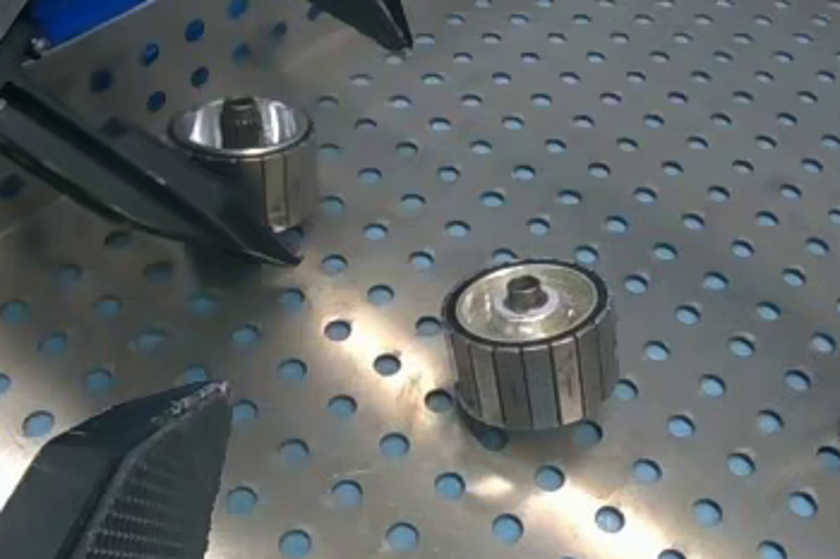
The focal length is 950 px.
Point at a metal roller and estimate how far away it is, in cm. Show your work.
Location: (531, 325)
Opposite edges: (455, 359), (613, 331)
Size in pixels = sqrt((613 - 455)^2 + (359 - 331)^2) = 160 px
True size: about 3.4 cm
Distance = focal length * true size / size in pixels = 950 * 3.4 / 160 = 20.2 cm
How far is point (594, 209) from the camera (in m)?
0.268
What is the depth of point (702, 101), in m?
0.306
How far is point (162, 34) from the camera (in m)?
0.251
